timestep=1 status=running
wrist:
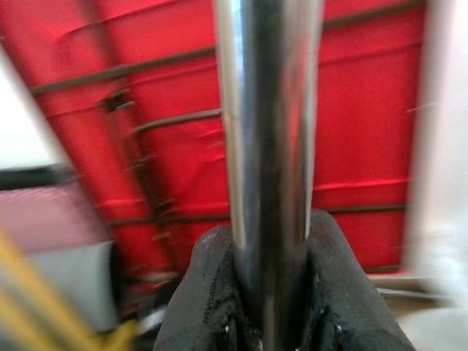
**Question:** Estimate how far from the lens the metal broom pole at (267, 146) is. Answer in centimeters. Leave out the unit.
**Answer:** 6

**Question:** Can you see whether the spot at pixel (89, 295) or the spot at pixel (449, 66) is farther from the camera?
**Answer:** spot at pixel (89, 295)

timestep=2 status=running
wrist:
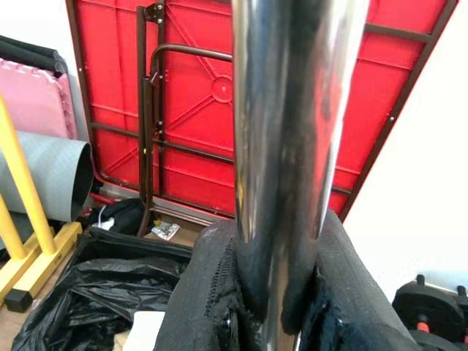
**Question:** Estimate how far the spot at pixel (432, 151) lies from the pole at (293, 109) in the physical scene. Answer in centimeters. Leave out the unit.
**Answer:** 91

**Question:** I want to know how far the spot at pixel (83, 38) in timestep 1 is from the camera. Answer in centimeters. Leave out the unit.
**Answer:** 62

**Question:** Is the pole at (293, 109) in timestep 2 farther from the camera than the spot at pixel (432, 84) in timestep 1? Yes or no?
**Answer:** No

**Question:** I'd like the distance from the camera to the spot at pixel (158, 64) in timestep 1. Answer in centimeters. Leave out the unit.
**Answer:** 61

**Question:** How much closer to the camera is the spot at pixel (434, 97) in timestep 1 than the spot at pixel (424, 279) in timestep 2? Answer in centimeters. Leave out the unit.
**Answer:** 48

